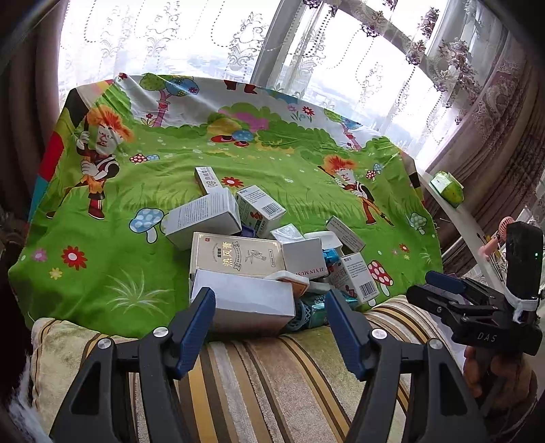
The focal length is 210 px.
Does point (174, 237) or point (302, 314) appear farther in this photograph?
point (174, 237)

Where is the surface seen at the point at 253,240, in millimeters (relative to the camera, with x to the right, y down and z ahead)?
(-16, 5, 227)

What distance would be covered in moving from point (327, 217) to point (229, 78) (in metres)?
0.51

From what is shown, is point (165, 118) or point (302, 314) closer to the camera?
point (302, 314)

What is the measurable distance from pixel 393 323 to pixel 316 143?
1.731 feet

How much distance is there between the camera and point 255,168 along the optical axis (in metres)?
0.43

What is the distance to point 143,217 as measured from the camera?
9.99 inches

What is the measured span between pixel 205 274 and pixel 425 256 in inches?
19.73

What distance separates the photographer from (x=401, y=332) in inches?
7.20

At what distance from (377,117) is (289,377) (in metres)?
0.89

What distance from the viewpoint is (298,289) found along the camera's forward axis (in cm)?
19.9

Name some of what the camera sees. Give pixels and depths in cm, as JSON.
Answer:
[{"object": "striped cushion", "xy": [272, 381], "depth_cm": 12.5}, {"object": "gold box", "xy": [236, 254], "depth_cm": 20.6}, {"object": "plain white box", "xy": [244, 301], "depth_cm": 16.2}, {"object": "green cloth", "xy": [102, 272], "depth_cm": 17.5}, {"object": "red spotted mushroom", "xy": [380, 274], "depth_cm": 33.3}, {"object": "barcode box", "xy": [356, 278], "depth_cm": 24.8}]

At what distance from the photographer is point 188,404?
0.09 m

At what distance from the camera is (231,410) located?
0.10m

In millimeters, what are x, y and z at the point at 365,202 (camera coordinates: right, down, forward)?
(244, -85, 488)

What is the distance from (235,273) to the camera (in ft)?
0.63

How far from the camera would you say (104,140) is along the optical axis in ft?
0.87
